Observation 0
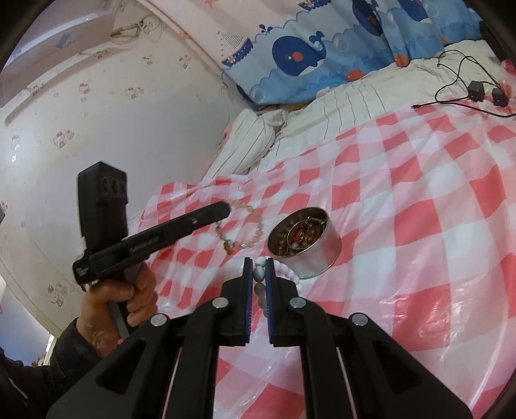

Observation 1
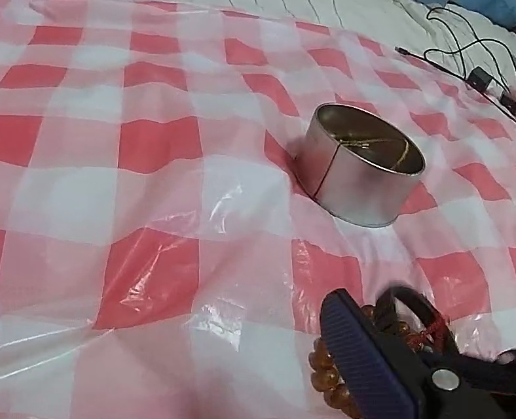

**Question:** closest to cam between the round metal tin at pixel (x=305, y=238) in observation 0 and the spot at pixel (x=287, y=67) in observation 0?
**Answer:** The round metal tin at pixel (x=305, y=238) in observation 0.

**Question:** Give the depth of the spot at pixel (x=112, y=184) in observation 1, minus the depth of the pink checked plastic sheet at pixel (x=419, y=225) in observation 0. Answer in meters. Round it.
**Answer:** 0.06 m.

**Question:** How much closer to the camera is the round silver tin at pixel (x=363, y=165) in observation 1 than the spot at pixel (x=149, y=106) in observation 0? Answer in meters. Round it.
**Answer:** 0.67 m.

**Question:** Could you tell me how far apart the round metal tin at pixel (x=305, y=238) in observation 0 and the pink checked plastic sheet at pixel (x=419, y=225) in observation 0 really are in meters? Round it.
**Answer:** Approximately 0.16 m.

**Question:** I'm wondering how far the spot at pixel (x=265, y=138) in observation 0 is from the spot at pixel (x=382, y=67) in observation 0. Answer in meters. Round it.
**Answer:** Approximately 0.69 m.

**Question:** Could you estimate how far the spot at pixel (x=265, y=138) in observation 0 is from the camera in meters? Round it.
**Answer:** Approximately 0.80 m.

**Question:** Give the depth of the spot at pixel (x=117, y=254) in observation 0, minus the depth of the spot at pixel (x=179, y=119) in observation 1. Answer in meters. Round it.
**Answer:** -0.16 m.

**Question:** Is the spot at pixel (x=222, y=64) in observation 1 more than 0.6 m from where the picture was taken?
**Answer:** No.

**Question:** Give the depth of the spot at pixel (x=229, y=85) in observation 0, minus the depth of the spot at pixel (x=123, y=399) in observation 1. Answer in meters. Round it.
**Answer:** 0.82 m.

